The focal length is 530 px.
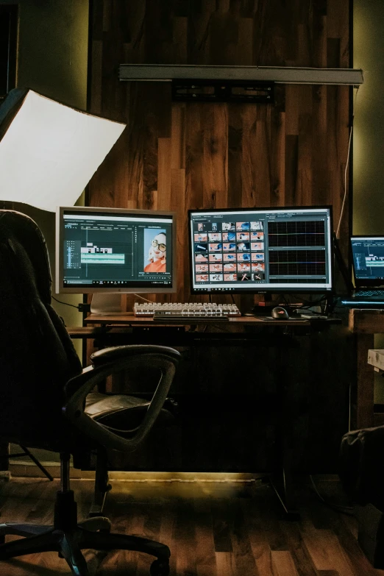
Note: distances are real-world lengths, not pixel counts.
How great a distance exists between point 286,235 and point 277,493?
129 centimetres

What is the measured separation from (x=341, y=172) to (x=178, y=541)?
83.1 inches

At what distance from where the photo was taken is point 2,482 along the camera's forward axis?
110 inches

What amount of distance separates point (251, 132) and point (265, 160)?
7.0 inches

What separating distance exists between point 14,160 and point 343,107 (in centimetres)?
184

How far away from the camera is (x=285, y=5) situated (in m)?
3.02

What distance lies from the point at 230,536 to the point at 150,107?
226cm

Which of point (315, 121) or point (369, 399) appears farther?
point (315, 121)

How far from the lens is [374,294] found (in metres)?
2.61

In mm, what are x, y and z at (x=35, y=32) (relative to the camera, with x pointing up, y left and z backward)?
(1466, 895, -3020)

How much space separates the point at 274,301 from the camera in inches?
115

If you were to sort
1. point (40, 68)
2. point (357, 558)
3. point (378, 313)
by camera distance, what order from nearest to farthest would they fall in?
1. point (357, 558)
2. point (378, 313)
3. point (40, 68)

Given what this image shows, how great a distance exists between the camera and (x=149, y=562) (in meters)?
2.02

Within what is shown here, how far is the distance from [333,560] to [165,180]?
2.06 metres

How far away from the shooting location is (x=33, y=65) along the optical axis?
3016 mm

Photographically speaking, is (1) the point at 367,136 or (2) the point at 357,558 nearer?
(2) the point at 357,558

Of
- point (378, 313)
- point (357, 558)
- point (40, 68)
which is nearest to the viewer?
point (357, 558)

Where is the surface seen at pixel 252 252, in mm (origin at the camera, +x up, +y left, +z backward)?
(183, -314, -2729)

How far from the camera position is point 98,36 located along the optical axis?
3004 millimetres

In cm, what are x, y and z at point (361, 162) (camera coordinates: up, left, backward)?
(72, -97, -303)

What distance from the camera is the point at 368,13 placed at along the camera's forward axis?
9.96 feet

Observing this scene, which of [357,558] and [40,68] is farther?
[40,68]

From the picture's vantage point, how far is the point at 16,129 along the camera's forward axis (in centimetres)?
246
